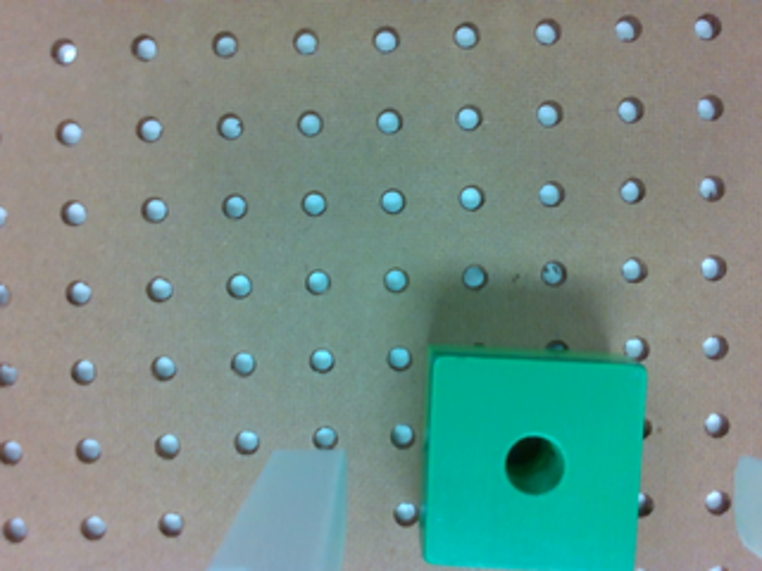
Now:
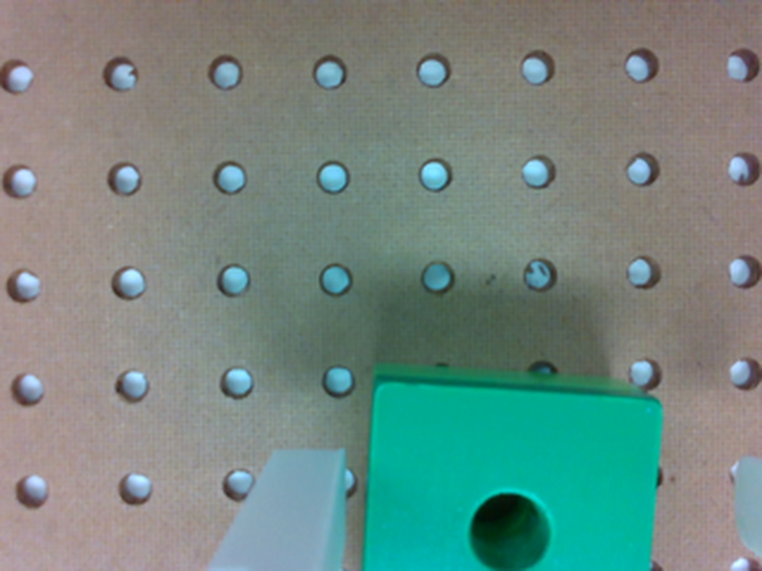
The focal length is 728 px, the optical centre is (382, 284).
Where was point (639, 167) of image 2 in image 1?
[630, 189]
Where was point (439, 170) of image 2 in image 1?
[474, 194]
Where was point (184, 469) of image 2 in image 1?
[283, 427]
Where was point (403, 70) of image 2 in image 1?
[446, 118]
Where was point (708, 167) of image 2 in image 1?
[683, 188]
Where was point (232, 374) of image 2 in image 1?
[317, 354]
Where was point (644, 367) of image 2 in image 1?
[635, 343]
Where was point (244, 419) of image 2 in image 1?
[328, 388]
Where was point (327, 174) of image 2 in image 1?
[388, 199]
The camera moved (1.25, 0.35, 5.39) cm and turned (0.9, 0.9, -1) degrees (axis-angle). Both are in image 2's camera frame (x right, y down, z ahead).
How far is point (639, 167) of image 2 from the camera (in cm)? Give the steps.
Match in image 1: (630, 189)
Lens distortion: small
With the camera's turn undone = (630, 189) rotated by (-0.9, -0.9, 1) degrees = (618, 205)
Shift in y = 205 - 167 = 38 px
Pixels from centre = 205 - 284 = -79 px
Depth = (focal length * move down - pixels from centre * move ahead) / shift = (728 * 0.35 - (-79) * 5.39) / 38 = (254.8 - (-425.81)) / 38 = 680.61 / 38 = 17.9 cm
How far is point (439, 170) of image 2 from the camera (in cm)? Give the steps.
Match in image 1: (474, 194)
Lens distortion: small
With the camera's turn undone = (474, 194) rotated by (-0.9, -0.9, 1) degrees = (464, 207)
Shift in y = 207 - 170 = 37 px
Pixels from centre = 207 - 284 = -77 px
Depth = (focal length * move down - pixels from centre * move ahead) / shift = (728 * 0.35 - (-77) * 5.39) / 37 = (254.8 - (-415.03)) / 37 = 669.83 / 37 = 18.1 cm
